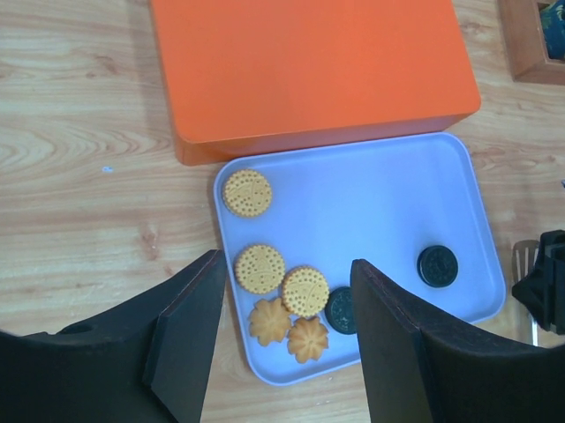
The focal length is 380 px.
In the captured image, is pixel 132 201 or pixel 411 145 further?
pixel 411 145

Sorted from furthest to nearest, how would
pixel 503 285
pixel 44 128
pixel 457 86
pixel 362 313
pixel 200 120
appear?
1. pixel 503 285
2. pixel 457 86
3. pixel 44 128
4. pixel 200 120
5. pixel 362 313

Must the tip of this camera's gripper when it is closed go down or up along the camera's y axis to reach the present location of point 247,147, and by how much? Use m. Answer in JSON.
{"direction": "up", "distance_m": 0.079}

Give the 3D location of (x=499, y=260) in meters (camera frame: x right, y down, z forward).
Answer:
(0.261, 0.059, 0.451)

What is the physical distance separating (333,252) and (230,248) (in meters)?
0.106

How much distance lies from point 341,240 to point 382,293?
30.3 centimetres

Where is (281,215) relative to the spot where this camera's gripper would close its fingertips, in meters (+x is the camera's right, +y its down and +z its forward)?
(-0.003, -0.016, 0.240)

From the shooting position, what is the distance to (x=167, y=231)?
0.359 m

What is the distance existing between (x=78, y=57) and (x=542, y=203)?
1.854 ft

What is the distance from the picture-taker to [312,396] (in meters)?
0.365

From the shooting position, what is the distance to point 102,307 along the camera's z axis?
0.333 metres

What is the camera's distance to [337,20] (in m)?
0.372

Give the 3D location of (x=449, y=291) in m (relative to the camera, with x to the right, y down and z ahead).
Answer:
(0.188, 0.090, 0.423)

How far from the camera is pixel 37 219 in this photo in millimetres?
332

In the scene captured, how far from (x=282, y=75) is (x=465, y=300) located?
1.039 feet

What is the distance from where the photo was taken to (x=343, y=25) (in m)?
0.372

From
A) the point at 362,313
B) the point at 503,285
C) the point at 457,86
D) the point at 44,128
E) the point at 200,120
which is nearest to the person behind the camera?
the point at 362,313

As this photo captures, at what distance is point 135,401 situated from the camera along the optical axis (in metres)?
0.066

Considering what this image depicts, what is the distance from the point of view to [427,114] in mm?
380

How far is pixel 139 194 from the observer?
35.9 centimetres

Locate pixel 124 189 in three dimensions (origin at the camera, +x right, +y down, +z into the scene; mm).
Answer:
(-147, -21, 356)

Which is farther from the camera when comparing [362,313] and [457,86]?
[457,86]

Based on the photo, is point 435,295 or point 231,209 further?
point 435,295

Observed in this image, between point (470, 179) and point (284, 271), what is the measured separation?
0.837 feet

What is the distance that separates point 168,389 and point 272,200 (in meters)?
0.312

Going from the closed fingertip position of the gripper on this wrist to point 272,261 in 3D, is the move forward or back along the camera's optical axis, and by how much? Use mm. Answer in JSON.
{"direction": "forward", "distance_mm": 218}

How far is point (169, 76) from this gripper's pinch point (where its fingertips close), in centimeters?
23.5
